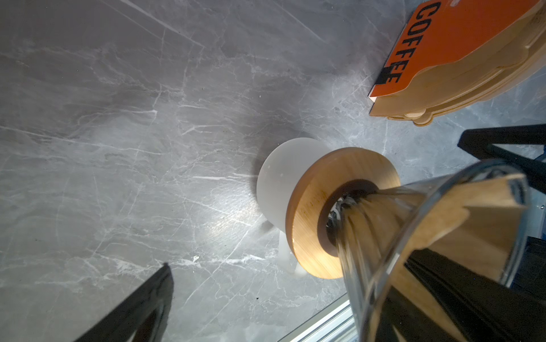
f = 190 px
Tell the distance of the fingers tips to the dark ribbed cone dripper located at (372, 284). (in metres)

0.049

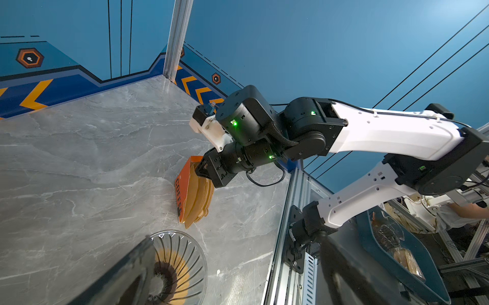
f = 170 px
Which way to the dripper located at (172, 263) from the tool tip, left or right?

left

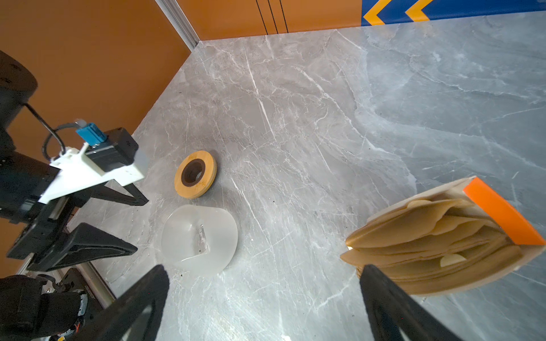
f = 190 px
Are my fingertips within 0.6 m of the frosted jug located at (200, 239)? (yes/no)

yes

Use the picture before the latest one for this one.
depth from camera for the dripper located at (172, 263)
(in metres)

0.285

